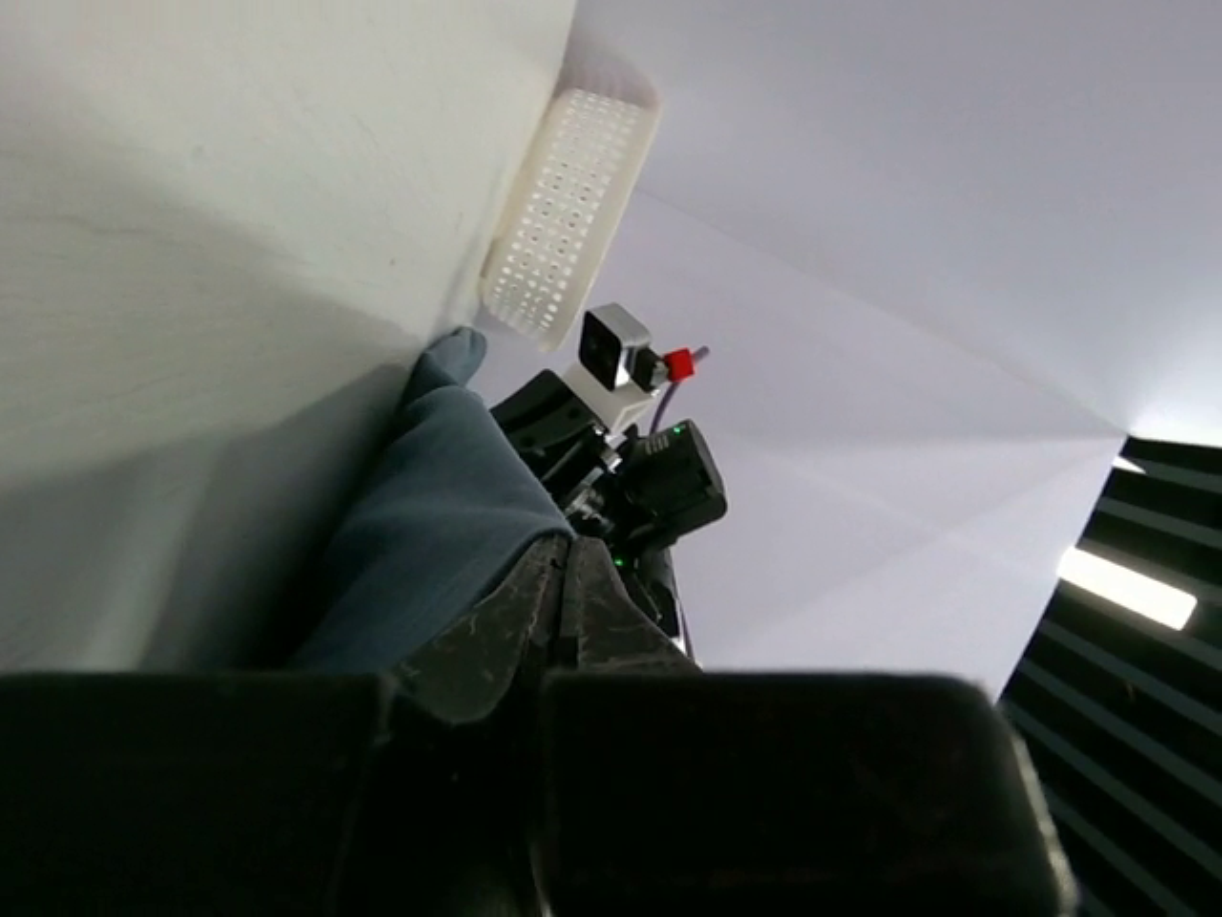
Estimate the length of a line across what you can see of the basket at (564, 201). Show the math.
True span ≈ 20.8 cm
Edges: (513, 327), (610, 100)
Span in pixels = √((610 − 513)² + (327 − 100)²) = 247 px
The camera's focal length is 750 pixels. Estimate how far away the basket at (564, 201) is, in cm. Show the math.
Depth = focal length × true span ÷ span in pixels = 750 × 20.8 ÷ 247 = 63.2 cm
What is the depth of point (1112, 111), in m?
0.40
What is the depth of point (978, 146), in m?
0.49
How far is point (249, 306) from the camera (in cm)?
10.9
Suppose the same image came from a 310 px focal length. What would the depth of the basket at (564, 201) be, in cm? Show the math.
Depth = focal length × true span ÷ span in pixels = 310 × 20.8 ÷ 247 = 26.1 cm
